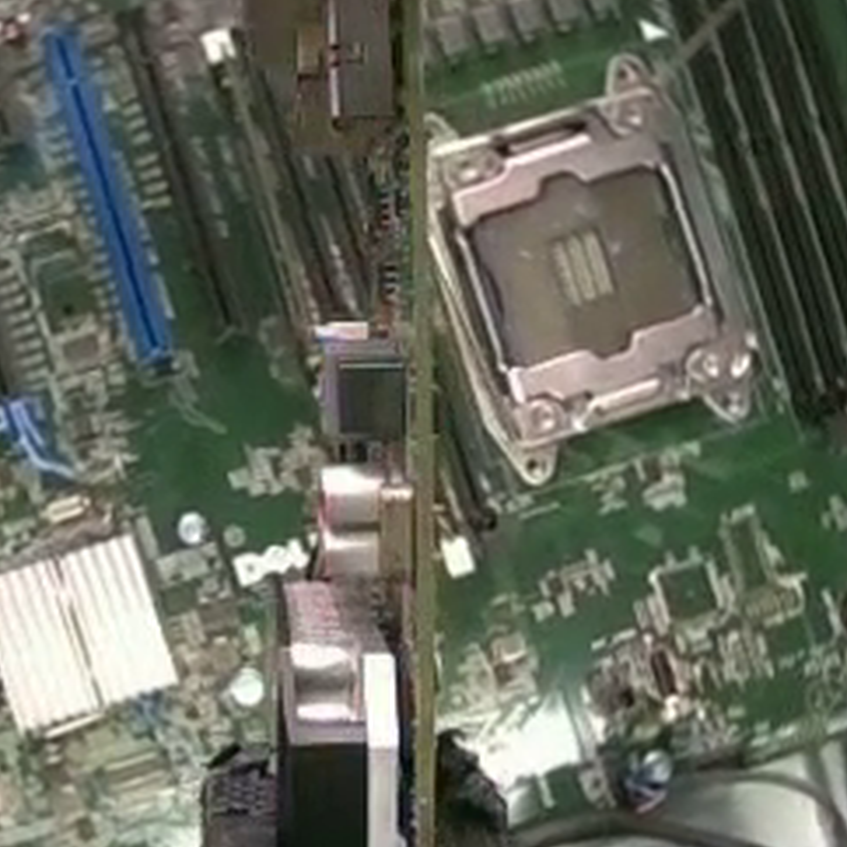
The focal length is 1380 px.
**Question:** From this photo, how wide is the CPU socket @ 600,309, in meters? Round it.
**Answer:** 0.08

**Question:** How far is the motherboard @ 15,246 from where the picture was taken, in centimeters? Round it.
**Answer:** 38

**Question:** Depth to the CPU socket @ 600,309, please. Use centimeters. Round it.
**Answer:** 38

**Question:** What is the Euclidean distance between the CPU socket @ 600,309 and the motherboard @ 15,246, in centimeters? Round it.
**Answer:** 16

